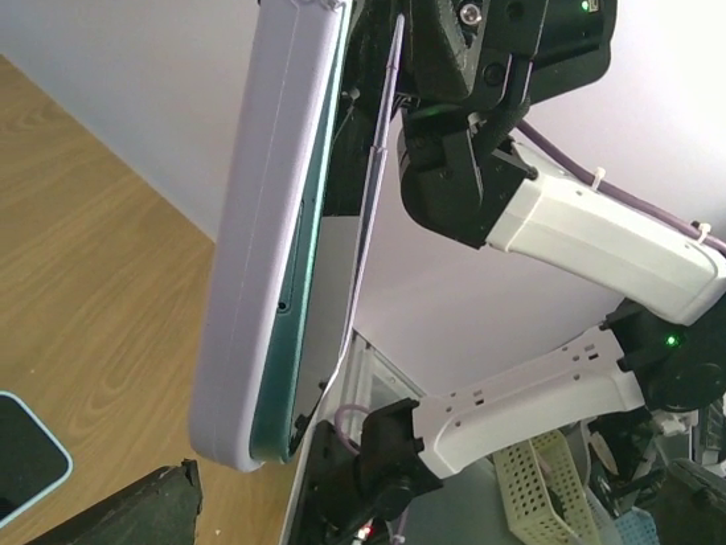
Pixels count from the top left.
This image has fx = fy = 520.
<question>How far left or right of the fingertips is the phone @ <36, 464>?</question>
<answer>25 cm left.</answer>
<question>Question for the scene: gripper goes 10 cm ahead in its facing direction — is the phone @ <36, 464> still beyond it? Answer yes or no.</question>
<answer>Yes.</answer>
